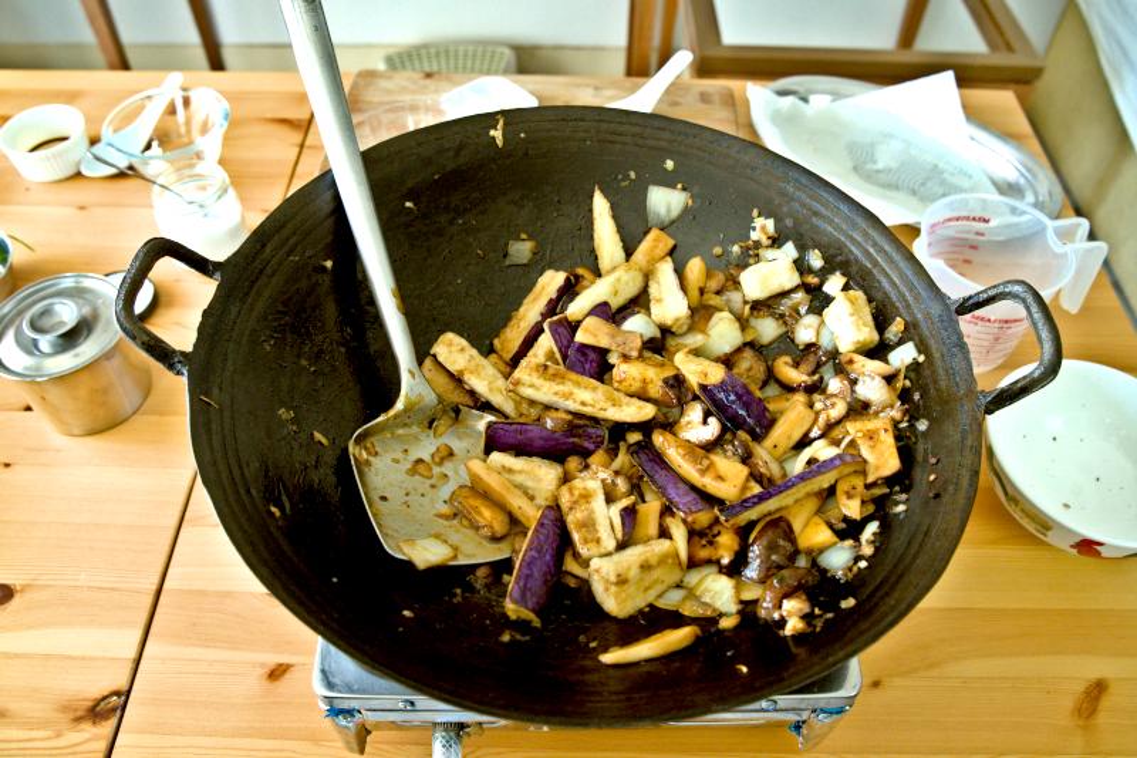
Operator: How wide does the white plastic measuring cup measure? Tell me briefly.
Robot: Around 11.8 cm across.
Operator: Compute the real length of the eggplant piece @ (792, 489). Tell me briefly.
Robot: Best guess, 7.5 cm.
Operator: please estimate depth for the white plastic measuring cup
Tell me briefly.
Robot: 74.0 cm or so.
